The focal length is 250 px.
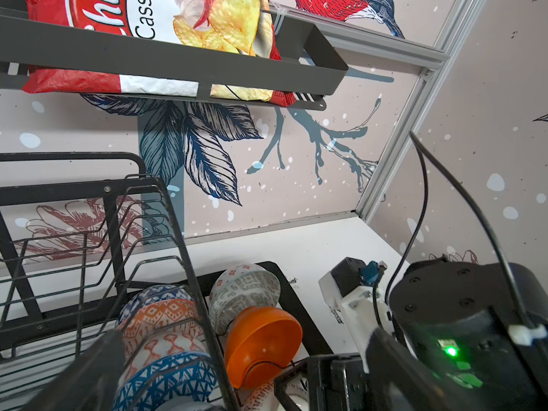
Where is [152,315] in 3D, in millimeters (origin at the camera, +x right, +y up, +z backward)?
(-147, -123, -295)

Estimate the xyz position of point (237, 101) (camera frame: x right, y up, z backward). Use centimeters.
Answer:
(-4.7, 12.1, -30.9)

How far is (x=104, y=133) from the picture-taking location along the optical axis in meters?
0.38

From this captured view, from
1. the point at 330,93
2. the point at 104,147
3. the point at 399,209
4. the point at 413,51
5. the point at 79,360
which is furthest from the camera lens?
the point at 399,209

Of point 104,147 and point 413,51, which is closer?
point 104,147

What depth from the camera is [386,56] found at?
0.52 meters

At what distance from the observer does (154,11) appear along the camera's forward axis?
0.24 m

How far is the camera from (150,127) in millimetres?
418

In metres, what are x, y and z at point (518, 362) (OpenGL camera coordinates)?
(0.116, -0.070, -0.141)

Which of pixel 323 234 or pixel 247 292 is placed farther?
pixel 323 234

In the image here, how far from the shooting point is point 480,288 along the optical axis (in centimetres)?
15.5

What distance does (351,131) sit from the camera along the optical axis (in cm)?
66.2

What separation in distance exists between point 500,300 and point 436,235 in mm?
632

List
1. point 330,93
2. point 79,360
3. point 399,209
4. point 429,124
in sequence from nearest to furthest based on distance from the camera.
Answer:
point 79,360 < point 330,93 < point 429,124 < point 399,209

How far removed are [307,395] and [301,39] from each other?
44.7 cm

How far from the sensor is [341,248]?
0.67m

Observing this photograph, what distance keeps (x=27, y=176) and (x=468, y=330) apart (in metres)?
0.54

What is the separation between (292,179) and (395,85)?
31.9 cm

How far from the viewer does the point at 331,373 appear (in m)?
0.22

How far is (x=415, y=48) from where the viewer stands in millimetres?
545

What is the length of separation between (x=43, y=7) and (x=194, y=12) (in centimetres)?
13.9

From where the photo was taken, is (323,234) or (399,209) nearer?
(323,234)

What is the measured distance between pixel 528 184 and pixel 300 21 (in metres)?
0.52
